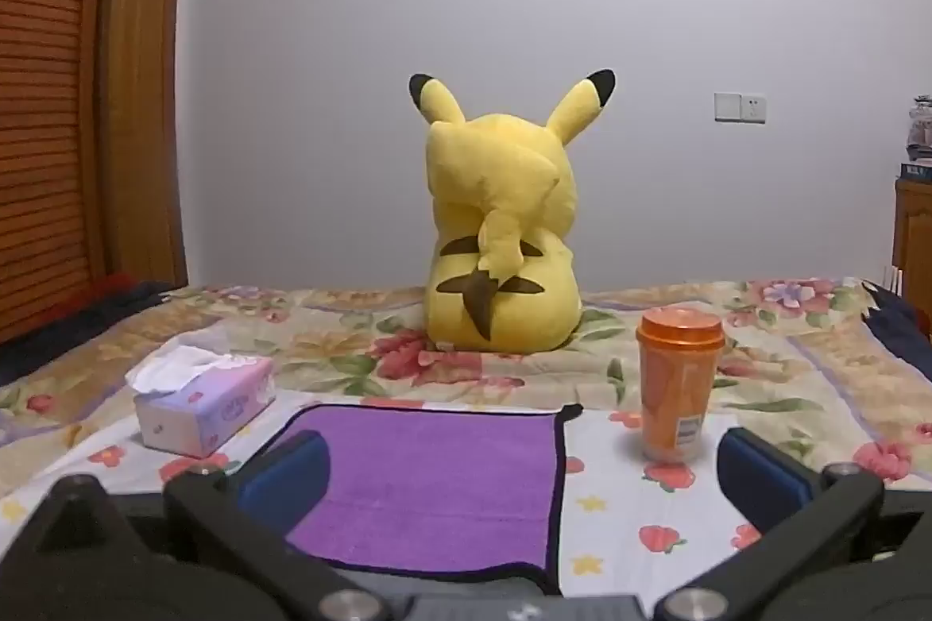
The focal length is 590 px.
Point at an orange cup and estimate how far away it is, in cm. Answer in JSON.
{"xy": [680, 343], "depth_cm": 48.4}
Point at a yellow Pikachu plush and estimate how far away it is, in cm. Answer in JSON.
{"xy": [499, 175], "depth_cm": 78.5}
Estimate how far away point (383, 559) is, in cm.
37.6
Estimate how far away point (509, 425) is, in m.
0.59
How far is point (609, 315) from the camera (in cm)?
101.5
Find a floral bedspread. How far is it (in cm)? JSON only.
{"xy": [808, 379], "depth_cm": 71.9}
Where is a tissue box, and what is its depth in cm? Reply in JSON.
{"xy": [190, 422], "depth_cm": 48.6}
